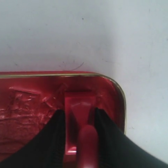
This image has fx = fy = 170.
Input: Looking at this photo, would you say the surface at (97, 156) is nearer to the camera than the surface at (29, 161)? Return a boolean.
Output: False
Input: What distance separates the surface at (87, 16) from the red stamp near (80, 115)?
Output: 2.9 inches.
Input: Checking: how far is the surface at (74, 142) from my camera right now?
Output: 4.4 inches.
